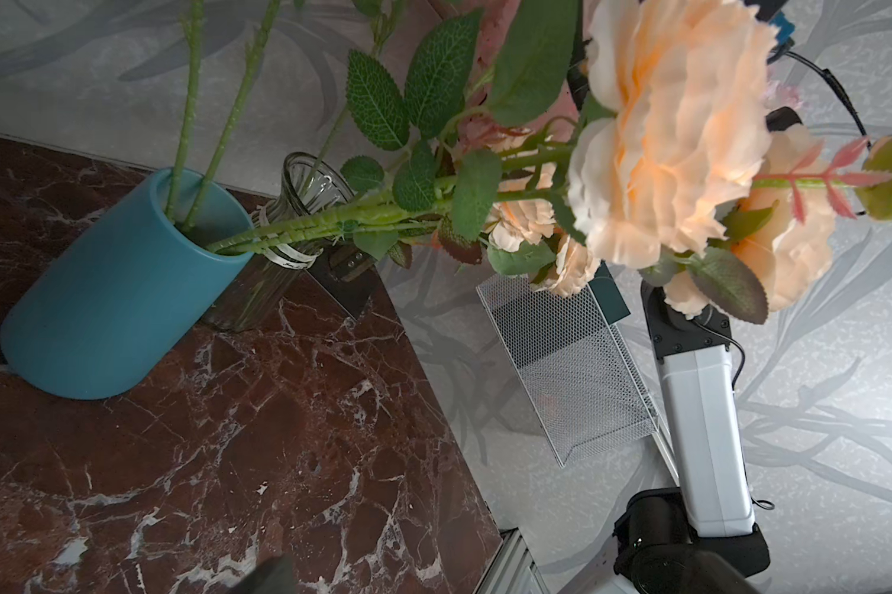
(1) How long is the blue vase at its longest point?
A) 22 centimetres B) 40 centimetres C) 73 centimetres
Solution: A) 22 centimetres
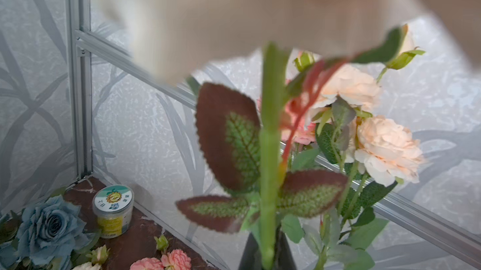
(2) How long is the jar at its longest point?
A) 23 centimetres B) 11 centimetres
Solution: B) 11 centimetres
